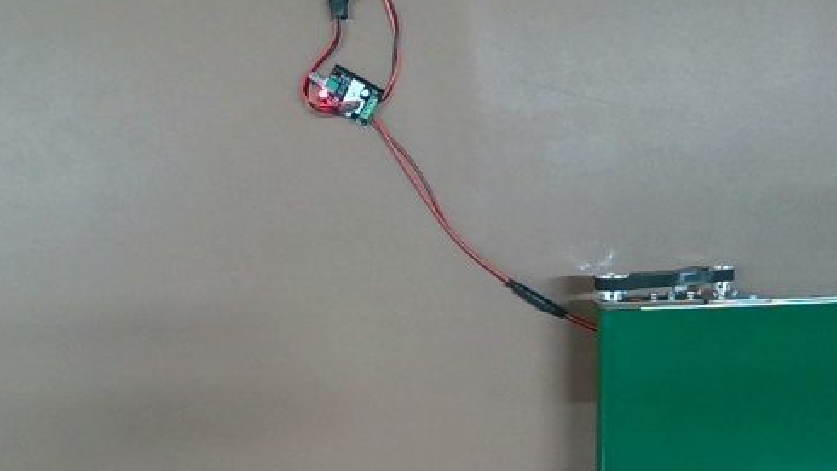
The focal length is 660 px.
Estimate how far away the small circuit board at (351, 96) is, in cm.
56.9
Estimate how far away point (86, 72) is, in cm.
59.0
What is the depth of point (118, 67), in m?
0.588
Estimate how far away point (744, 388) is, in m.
0.528
